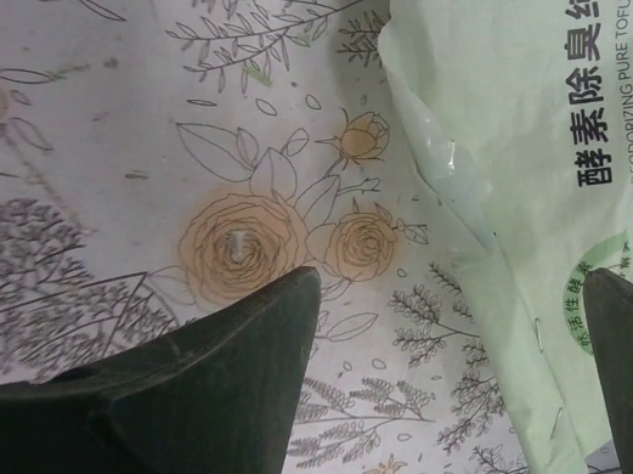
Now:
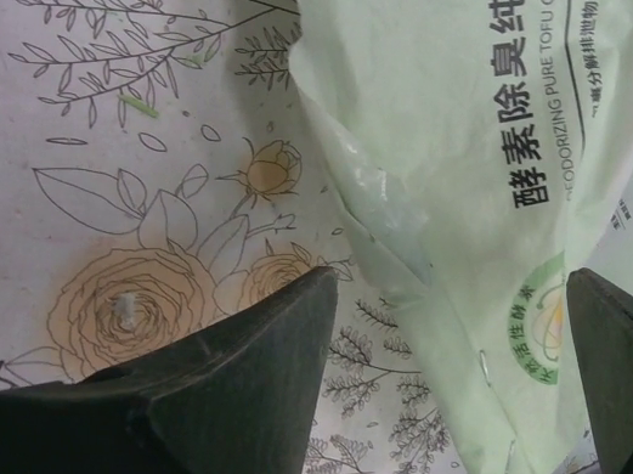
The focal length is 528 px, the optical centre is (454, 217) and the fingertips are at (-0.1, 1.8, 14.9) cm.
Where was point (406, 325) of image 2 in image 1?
[467, 288]
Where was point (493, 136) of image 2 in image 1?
[563, 117]
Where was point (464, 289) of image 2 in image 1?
[524, 259]
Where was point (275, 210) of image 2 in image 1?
[362, 173]
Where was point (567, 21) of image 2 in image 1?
out of view
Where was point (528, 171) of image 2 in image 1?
[594, 152]
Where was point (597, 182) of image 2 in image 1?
out of view
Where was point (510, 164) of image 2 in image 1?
[577, 144]
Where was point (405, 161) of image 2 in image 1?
[476, 134]
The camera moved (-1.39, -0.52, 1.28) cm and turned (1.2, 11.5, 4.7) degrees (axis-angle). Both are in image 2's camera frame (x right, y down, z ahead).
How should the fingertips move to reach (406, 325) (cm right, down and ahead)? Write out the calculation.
Match in image 1: (467, 288)
Lens distortion: small
With the camera's turn undone = (467, 288) rotated by (-1.2, -11.5, -4.7) degrees = (366, 303)
Shift in x = 366 - 406 = -40 px
Pixels from centre = 366 - 454 = -88 px
Depth = (focal length * move right - pixels from centre * move ahead) / shift = (528 * (-1.39) - (-88) * 1.28) / (-40) = (-733.92 - (-112.64)) / (-40) = -621.28 / (-40) = 15.5 cm
Right of the camera = (x - centre x) * depth / focal length = (406 - 454) * 15.5 / 528 = -1.4 cm
Down from the camera = (y - centre y) * depth / focal length = (325 - 217) * 15.5 / 528 = 3.2 cm
From the fingertips = (right, down, depth) - fingertips = (-1.4, 3.2, 15.5) - (-0.1, 1.8, 14.9) = (-1.3, 1.4, 0.6) cm
If I closed now, would that point be between the fingertips? maybe
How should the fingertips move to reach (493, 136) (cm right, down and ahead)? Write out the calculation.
Match in image 1: (563, 117)
Lens distortion: small
With the camera's turn undone = (563, 117) rotated by (-1.2, -11.5, -4.7) degrees = (448, 126)
Shift in x = 448 - 493 = -45 px
Pixels from centre = 448 - 454 = -6 px
Depth = (focal length * move right - pixels from centre * move ahead) / shift = (528 * (-1.39) - (-6) * 1.28) / (-45) = (-733.92 - (-7.68)) / (-45) = -726.24 / (-45) = 16.1 cm
Right of the camera = (x - centre x) * depth / focal length = (493 - 454) * 16.1 / 528 = 1.2 cm
Down from the camera = (y - centre y) * depth / focal length = (136 - 217) * 16.1 / 528 = -2.5 cm
From the fingertips = (right, down, depth) - fingertips = (1.2, -2.5, 16.1) - (-0.1, 1.8, 14.9) = (1.3, -4.3, 1.2) cm
If I closed now, would that point be between the fingertips? no
